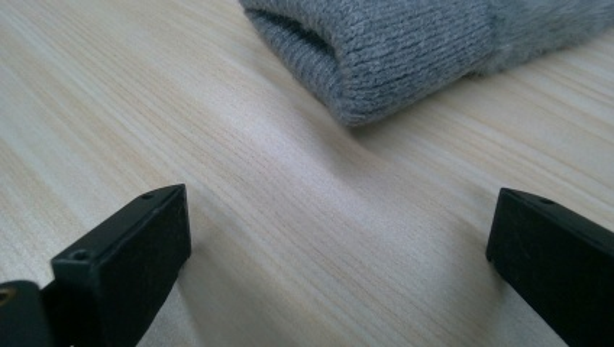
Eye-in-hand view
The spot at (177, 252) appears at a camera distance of 8 centimeters.
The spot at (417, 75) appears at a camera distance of 10 centimeters.
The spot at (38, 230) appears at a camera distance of 10 centimeters.
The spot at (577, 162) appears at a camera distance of 11 centimeters.
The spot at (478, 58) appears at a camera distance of 11 centimeters.
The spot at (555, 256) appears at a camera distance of 7 centimeters.
